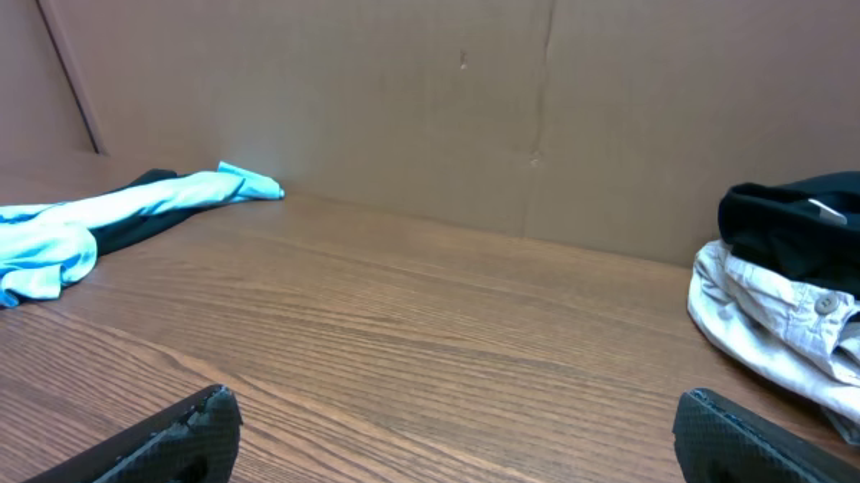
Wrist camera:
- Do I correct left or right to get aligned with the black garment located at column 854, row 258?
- Pretty sure it's right.
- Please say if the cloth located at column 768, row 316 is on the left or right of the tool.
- Right, judging by the image.
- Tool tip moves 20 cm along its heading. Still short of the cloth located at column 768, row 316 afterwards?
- yes
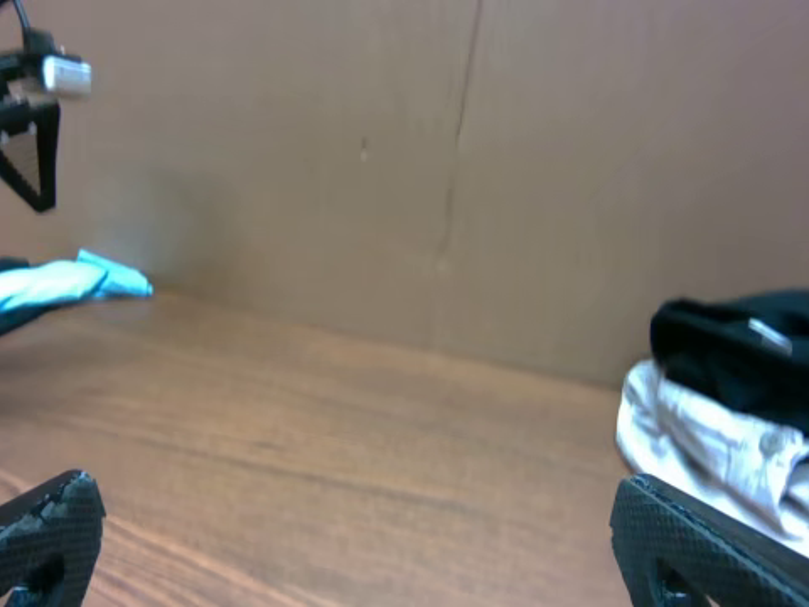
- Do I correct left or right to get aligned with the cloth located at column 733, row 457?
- Pretty sure it's right.
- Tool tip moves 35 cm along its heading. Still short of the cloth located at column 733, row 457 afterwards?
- no
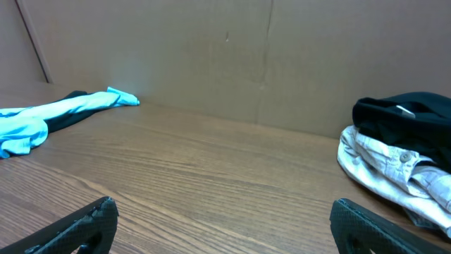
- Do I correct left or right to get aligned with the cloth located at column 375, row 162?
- Pretty sure it's right.
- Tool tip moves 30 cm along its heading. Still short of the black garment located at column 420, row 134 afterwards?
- no
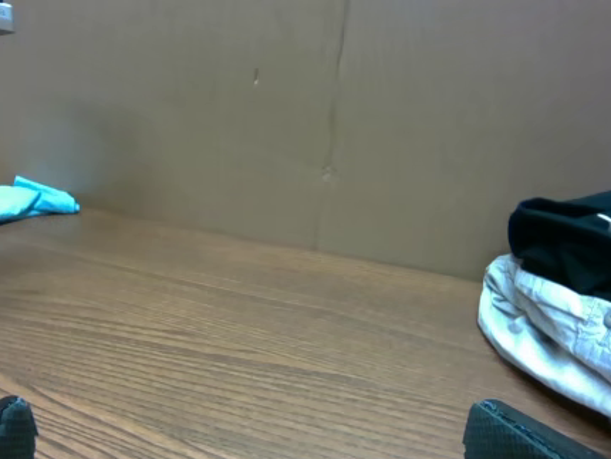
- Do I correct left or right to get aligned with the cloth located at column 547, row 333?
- Pretty sure it's right.
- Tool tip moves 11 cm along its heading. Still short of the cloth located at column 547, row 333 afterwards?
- yes
